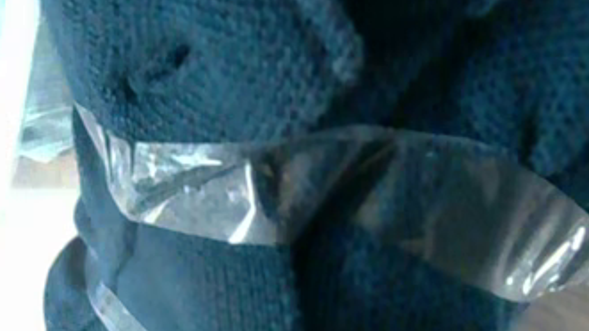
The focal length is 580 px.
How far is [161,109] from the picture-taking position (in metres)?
0.085

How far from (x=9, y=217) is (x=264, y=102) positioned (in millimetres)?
288

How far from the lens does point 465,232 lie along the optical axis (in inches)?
3.37

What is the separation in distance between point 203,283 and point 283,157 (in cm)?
2.2

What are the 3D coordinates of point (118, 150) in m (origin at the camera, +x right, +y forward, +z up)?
(-0.027, 0.089, 0.002)

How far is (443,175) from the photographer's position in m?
0.085

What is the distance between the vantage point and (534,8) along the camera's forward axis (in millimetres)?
86

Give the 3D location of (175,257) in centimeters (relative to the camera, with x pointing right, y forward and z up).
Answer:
(-1.8, 8.9, -1.4)

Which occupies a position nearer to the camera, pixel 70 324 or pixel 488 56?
pixel 488 56

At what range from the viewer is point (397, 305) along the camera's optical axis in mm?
78

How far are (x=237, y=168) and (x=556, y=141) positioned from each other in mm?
50

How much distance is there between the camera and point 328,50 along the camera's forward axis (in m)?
0.075

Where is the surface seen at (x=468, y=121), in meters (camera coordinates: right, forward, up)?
(0.027, 0.089, 0.007)

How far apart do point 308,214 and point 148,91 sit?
3.0cm

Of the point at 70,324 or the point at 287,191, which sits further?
the point at 70,324

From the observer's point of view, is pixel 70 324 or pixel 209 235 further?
pixel 70 324

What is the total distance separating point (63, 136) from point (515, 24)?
0.242 m

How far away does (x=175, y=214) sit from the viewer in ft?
0.290

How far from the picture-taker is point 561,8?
0.086 metres

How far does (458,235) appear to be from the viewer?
0.085m
